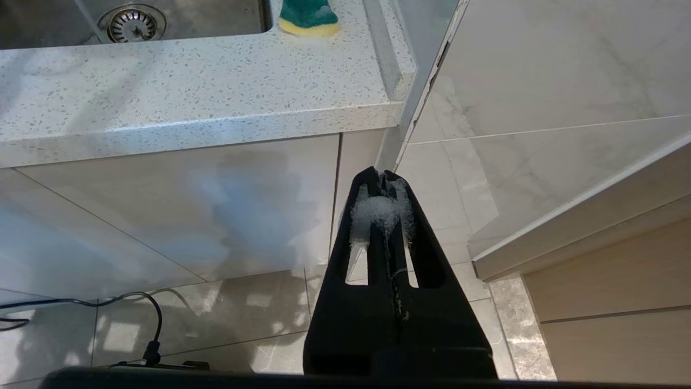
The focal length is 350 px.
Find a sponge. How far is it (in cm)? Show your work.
Pixel: (308, 18)
Edges: (278, 18), (337, 18)
Apparent size = 337 - 278 = 59 px
Physical size ~ 5.4 cm
Distance = focal length * physical size / apparent size = 350 * 5.4 / 59 = 32.0 cm
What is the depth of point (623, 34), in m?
0.243
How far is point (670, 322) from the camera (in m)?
0.644
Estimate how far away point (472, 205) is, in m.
0.558
